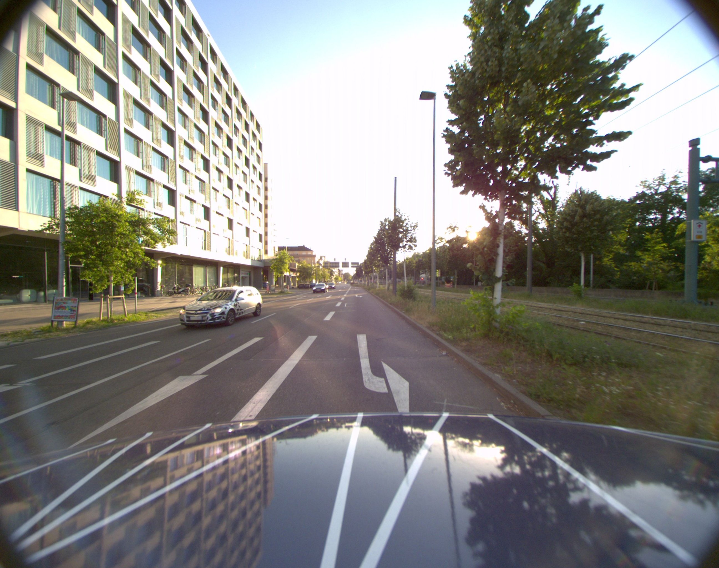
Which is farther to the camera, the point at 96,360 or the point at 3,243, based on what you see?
the point at 3,243

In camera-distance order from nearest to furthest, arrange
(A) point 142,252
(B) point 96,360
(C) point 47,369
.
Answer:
(C) point 47,369 < (B) point 96,360 < (A) point 142,252

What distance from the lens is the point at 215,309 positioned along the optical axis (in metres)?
9.36

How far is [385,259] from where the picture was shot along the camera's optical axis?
24704 mm

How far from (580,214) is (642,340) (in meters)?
12.0

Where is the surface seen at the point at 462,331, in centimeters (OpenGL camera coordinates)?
(253, -110, -629)

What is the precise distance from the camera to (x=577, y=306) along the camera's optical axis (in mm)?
13489

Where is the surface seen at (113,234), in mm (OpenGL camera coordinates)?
(-9439, 2004, -9624)

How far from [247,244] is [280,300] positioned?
21.3 meters

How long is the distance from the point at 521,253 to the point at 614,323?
138 feet

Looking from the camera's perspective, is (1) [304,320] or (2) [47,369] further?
(1) [304,320]

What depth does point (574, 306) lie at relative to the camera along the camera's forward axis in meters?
13.5

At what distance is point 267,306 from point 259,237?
31.4 metres

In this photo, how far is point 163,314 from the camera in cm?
1444

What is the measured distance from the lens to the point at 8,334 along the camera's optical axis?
881 cm

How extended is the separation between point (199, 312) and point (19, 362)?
394cm

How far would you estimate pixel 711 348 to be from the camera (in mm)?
5524

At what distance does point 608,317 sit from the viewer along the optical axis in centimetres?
1009

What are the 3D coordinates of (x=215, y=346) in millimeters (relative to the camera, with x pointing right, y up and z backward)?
(-4035, -1648, -7021)

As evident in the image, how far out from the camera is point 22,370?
217 inches

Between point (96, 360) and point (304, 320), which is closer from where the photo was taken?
point (96, 360)

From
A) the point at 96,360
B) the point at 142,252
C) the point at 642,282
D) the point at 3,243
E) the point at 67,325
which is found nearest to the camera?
the point at 96,360

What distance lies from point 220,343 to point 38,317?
11.9m
